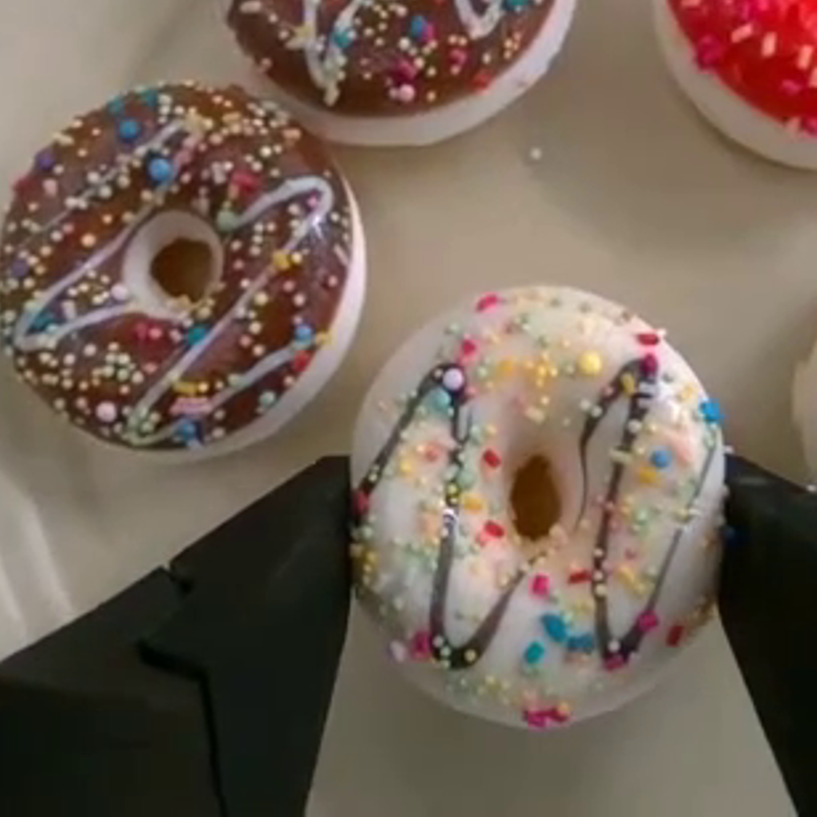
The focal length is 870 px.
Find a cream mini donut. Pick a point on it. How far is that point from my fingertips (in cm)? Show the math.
Where the fingertips would meet: pixel (542, 490), depth ~ 10.9 cm
Cream mini donut: pixel (539, 444), depth ~ 9.2 cm
Forward = object depth - fingertip depth = 9.2 - 10.9 = -1.7 cm
Right of the fingertips ~ -0.2 cm
Down from the fingertips ~ -0.8 cm
Total distance = sqrt(forward**2 + right**2 + down**2) = sqrt((-1.7)**2 + (-0.2)**2 + (-0.8)**2) = 1.9 cm
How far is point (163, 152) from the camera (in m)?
0.104
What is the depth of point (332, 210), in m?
0.104
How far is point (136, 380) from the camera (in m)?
0.101
